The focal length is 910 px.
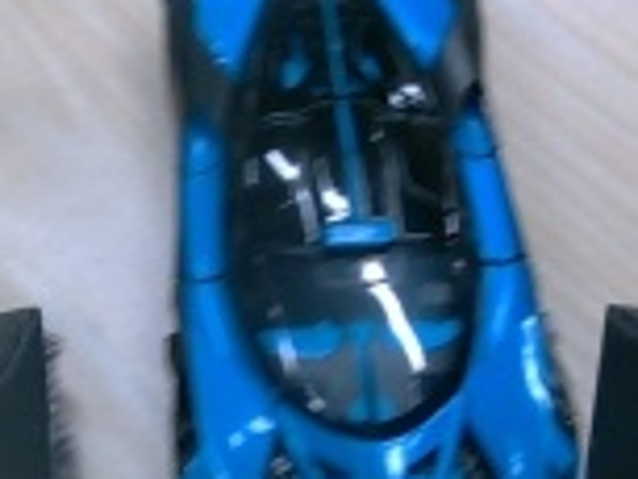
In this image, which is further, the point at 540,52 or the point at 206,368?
the point at 540,52

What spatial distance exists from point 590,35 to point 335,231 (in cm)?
10.3

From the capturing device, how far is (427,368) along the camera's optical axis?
155 millimetres

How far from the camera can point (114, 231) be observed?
0.642ft

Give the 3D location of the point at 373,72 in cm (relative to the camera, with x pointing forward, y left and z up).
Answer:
(18.5, -1.0, 3.3)

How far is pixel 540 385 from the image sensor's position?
15.4 centimetres

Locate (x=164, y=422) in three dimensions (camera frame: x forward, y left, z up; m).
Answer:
(0.172, 0.030, -0.036)

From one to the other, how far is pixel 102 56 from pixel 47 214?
0.05 metres

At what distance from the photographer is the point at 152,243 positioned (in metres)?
0.19

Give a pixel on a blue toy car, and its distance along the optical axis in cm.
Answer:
(360, 297), 16.1 cm

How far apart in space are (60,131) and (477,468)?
0.12m

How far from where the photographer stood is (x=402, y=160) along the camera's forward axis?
6.88 inches

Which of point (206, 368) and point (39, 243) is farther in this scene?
point (39, 243)

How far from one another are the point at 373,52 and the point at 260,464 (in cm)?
8.7

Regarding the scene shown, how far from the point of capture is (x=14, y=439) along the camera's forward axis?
8.4cm

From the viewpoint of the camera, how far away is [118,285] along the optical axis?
18.8 centimetres

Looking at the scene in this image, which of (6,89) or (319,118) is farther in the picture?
(6,89)

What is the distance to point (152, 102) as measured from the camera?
216 millimetres
